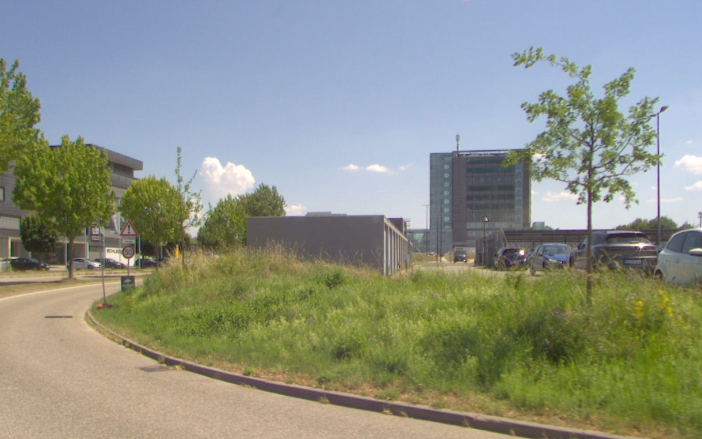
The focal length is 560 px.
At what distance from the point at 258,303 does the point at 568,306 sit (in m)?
6.23

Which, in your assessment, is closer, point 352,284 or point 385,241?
point 352,284

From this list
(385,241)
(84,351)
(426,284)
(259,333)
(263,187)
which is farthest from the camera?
(263,187)

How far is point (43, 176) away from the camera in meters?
33.1

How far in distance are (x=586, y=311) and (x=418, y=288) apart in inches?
168

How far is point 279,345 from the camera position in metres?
8.95

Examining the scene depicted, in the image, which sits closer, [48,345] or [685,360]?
[685,360]

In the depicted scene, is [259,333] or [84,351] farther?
[84,351]

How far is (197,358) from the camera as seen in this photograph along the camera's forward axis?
9.05 metres

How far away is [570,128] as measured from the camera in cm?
786

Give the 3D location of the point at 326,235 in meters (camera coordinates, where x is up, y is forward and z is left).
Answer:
(-0.61, 22.12, 0.99)

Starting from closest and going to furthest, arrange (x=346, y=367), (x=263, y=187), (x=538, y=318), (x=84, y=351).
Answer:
(x=346, y=367) < (x=538, y=318) < (x=84, y=351) < (x=263, y=187)

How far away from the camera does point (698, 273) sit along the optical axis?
9997 mm

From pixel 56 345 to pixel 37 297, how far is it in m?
15.6

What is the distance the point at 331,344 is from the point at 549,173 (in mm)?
3990

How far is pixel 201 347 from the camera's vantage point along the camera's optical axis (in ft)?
30.5

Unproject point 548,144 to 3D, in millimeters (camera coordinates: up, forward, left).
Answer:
(889, 7305, -2470)

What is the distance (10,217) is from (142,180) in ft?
136

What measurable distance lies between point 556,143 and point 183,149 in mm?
13624

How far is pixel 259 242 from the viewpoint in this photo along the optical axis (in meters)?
22.4

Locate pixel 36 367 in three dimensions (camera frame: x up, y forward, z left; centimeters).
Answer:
(-227, 870, 504)

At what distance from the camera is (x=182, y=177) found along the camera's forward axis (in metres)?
18.2

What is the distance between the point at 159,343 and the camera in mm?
10616
